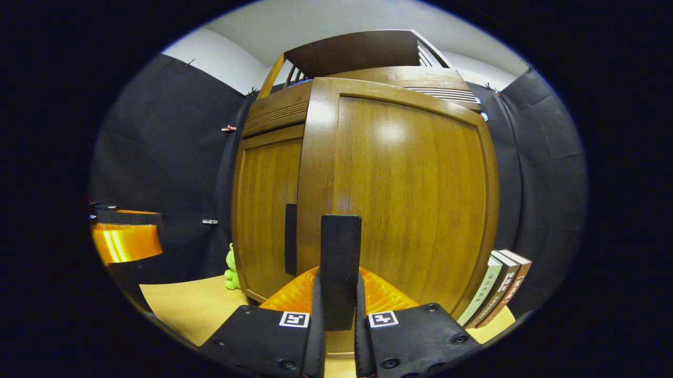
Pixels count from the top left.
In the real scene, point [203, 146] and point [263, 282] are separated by 942 millimeters, point to point.
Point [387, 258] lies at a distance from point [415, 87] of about 325 millimeters.
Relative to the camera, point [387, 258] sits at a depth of 156 millimeters.
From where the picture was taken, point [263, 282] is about 334 millimeters away.
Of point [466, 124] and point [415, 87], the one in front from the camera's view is point [466, 124].
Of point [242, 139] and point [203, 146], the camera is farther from point [203, 146].
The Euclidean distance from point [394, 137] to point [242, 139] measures 400 millimeters.
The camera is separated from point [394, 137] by 160 millimeters.
